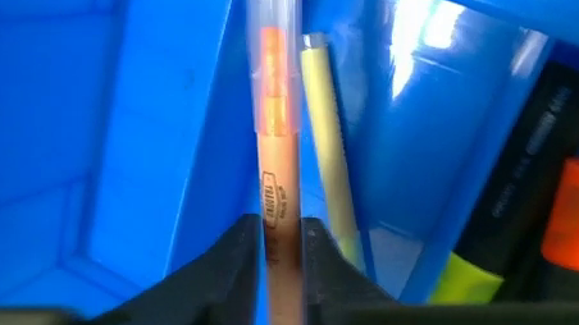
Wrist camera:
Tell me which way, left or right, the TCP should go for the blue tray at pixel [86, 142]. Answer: Pretty sure it's left.
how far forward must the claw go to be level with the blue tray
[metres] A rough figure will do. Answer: 0.08 meters more.
